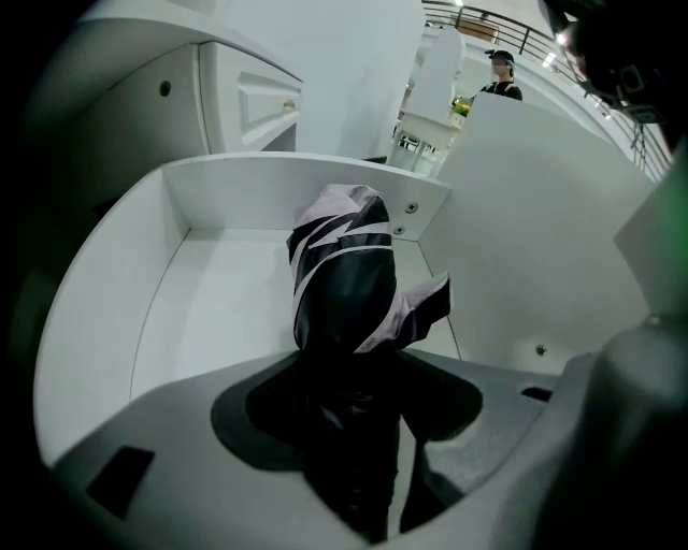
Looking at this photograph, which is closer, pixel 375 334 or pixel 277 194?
pixel 375 334

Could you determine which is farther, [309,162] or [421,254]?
[421,254]

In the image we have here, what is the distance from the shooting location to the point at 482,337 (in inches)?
5.12

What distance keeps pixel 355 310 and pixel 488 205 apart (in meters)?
0.16

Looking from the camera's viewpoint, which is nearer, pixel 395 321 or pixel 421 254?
pixel 395 321

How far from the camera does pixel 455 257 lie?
0.552 feet

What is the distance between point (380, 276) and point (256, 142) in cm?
27.1

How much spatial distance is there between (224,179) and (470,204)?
253 millimetres

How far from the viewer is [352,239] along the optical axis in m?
0.10

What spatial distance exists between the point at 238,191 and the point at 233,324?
0.418 ft

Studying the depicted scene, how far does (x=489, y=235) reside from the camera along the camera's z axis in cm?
12.5

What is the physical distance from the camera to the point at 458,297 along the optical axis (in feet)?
0.54

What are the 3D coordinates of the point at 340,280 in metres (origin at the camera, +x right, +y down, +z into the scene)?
(-0.003, 0.005, 0.095)

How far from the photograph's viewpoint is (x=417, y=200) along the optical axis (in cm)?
17.6

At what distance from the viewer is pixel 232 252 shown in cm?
15.3

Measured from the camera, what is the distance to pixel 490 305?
125 millimetres

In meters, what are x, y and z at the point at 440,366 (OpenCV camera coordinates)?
(0.048, 0.048, 0.068)

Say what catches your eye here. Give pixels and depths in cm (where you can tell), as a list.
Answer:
- locker (161, 321)
- folded umbrella (345, 269): 9.6 cm
